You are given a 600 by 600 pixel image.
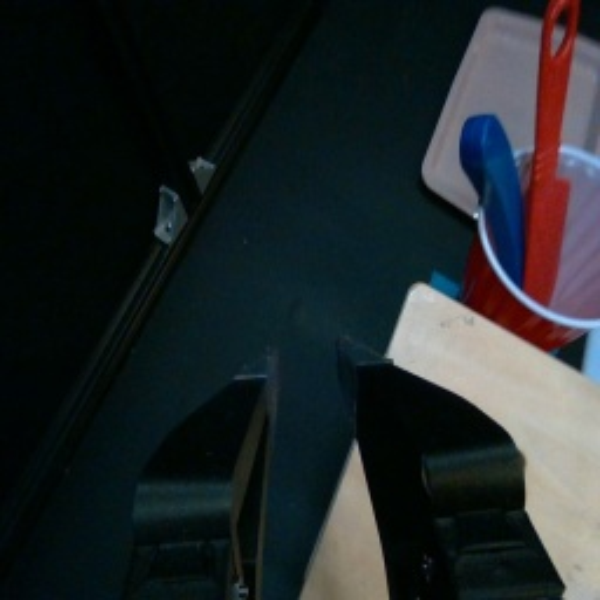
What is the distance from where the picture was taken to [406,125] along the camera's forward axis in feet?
1.261

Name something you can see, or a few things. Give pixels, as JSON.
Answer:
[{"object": "pink tray", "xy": [481, 106]}, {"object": "red cup", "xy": [514, 317]}]

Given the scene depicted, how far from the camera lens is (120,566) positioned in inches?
11.12

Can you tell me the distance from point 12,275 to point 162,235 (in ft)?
0.406

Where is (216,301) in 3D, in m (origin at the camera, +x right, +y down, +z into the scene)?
(-0.077, 0.000, 0.342)

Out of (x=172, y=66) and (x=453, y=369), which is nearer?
(x=453, y=369)

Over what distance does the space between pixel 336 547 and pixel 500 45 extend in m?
0.428

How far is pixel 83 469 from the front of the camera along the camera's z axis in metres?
0.307

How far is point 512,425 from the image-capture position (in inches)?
7.34

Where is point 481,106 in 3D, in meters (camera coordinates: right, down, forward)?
(0.190, -0.153, 0.380)

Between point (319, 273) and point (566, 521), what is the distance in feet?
0.737

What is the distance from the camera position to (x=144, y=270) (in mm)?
338

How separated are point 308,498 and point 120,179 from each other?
0.239m

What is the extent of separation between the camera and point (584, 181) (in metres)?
0.224

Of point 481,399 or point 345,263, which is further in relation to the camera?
point 345,263

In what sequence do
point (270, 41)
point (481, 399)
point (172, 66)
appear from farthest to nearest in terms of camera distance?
point (270, 41)
point (172, 66)
point (481, 399)

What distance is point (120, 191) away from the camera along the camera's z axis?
11.52 inches

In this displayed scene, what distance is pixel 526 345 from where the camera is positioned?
19.8cm
